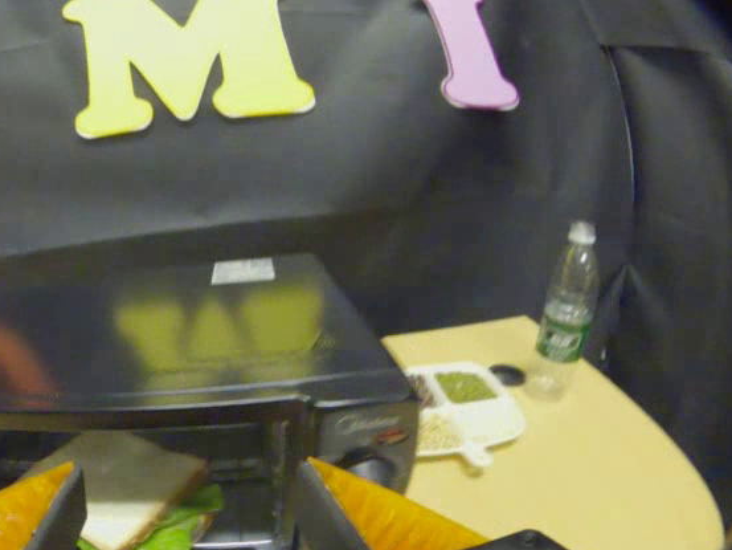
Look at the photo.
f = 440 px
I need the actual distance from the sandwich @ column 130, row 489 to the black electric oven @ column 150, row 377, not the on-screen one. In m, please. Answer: Best guess: 0.127 meters.
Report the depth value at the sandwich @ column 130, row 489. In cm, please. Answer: It's about 22.4 centimeters away.
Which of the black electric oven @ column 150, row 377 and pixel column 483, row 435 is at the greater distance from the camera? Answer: Pixel column 483, row 435 is the more distant one.
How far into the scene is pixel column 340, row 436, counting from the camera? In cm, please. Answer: 18.5 centimeters, roughly.
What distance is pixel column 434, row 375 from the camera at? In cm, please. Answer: Maybe 48.9 centimeters.
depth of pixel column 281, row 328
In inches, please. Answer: Maybe 9.7 inches.
